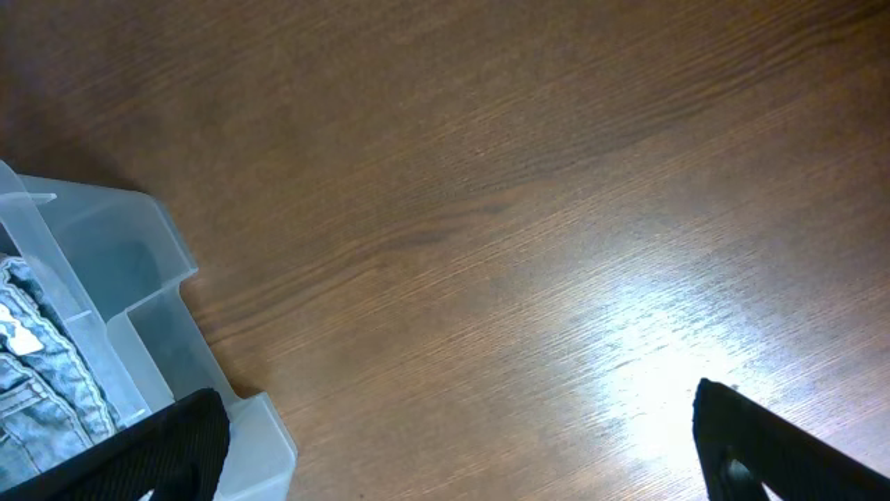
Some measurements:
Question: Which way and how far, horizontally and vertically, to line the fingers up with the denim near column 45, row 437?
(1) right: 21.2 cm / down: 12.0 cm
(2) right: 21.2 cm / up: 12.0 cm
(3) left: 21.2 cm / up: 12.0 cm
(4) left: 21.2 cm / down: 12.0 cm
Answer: (4)

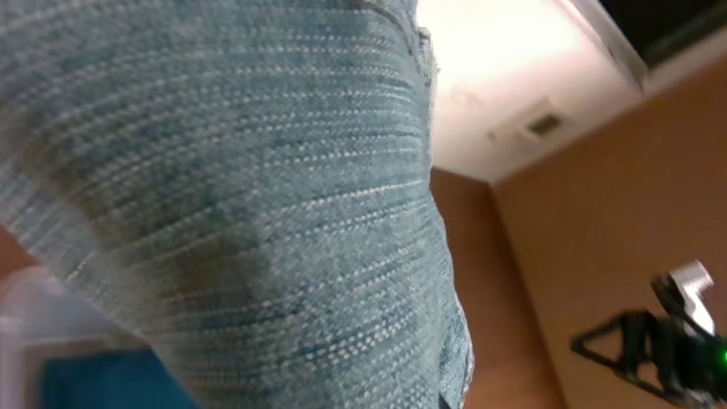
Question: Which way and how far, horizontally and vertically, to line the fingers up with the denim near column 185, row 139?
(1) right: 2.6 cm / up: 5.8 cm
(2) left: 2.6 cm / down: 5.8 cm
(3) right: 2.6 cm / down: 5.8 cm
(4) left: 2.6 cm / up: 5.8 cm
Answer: (4)

